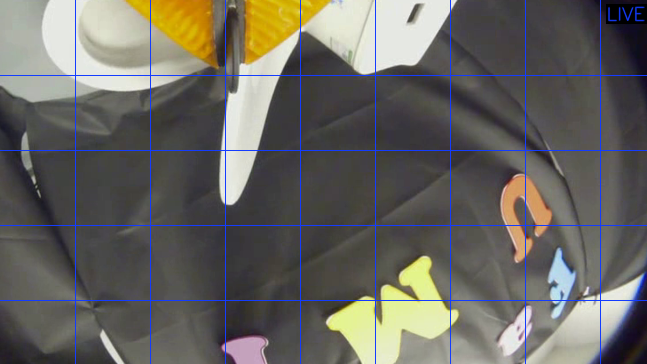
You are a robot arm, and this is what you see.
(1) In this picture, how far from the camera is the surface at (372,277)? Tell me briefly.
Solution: About 0.861 meters.
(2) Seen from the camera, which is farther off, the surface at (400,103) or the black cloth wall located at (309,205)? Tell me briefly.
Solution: The farther one is the surface at (400,103).
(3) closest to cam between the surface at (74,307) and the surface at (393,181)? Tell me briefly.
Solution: Closer: the surface at (74,307)
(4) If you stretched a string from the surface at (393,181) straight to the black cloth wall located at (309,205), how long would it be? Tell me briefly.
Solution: Roughly 0.307 meters.
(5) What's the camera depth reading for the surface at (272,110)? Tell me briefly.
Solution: The surface at (272,110) sits about 1.023 meters away.
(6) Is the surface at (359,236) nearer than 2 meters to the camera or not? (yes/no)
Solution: Yes.
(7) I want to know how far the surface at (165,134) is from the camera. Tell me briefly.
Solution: About 0.946 meters.
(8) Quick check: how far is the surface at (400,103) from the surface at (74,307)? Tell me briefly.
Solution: Looks like 1.380 meters.
